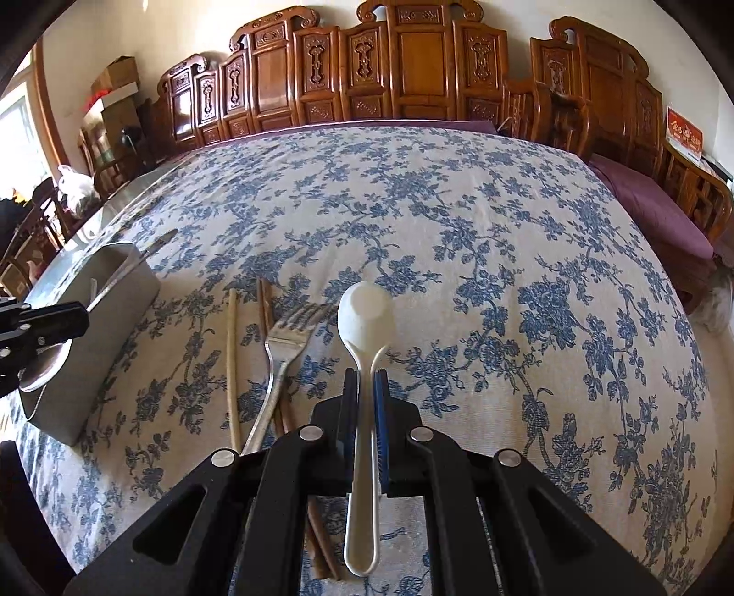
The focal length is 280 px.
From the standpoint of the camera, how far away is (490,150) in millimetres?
383

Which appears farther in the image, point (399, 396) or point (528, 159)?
point (528, 159)

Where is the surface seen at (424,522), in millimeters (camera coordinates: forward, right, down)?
(103, 28, 100)

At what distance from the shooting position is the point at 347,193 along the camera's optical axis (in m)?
0.30

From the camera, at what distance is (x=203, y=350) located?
0.18 meters

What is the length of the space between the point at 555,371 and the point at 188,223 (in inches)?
16.95

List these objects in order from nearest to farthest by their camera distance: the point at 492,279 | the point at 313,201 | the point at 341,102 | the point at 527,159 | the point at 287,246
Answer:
the point at 492,279 < the point at 287,246 < the point at 313,201 < the point at 527,159 < the point at 341,102

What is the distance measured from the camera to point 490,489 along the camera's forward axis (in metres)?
0.06

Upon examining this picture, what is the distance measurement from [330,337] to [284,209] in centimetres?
18.4

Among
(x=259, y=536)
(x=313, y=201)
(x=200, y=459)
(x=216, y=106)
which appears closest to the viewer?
(x=259, y=536)

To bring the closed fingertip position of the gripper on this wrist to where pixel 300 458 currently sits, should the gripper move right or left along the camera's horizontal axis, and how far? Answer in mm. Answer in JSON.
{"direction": "left", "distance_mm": 19}

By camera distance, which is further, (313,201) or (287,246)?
(313,201)

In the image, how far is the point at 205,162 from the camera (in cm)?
52.9

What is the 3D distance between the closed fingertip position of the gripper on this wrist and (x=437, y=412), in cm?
4.3

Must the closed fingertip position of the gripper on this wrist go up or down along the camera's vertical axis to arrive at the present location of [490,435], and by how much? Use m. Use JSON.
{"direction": "down", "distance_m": 0.029}

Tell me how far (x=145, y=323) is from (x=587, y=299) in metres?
0.39

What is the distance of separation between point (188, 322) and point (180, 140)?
1.86 meters

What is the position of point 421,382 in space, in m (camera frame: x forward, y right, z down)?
(0.152, 0.032, 0.041)

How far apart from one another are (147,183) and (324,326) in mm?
802

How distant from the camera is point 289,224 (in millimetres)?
273

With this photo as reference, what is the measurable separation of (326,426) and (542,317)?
162mm

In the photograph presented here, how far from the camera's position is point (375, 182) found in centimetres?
31.6

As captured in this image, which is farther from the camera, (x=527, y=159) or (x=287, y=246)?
(x=527, y=159)

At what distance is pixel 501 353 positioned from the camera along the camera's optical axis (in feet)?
0.51

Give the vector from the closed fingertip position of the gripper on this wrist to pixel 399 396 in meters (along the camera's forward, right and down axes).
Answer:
(0.019, 0.018, 0.011)

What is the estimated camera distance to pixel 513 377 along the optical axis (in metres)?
0.15

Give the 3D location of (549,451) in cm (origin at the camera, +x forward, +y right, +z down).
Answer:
(11.4, 9.8, 7.6)
